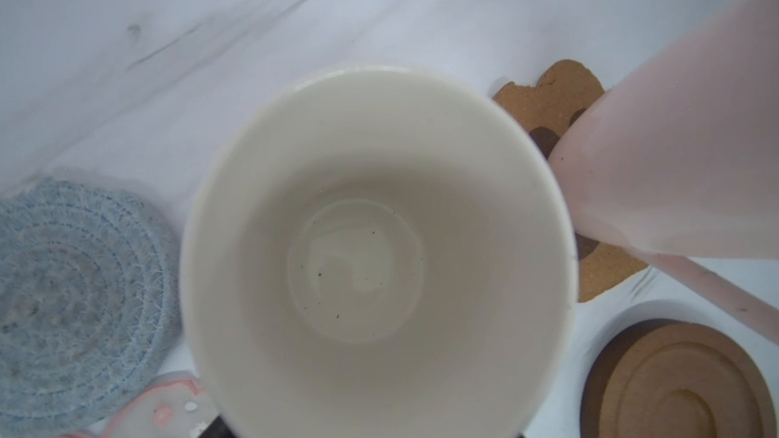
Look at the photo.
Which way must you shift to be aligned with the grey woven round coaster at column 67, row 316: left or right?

Left

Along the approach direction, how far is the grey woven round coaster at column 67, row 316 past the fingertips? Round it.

4 cm

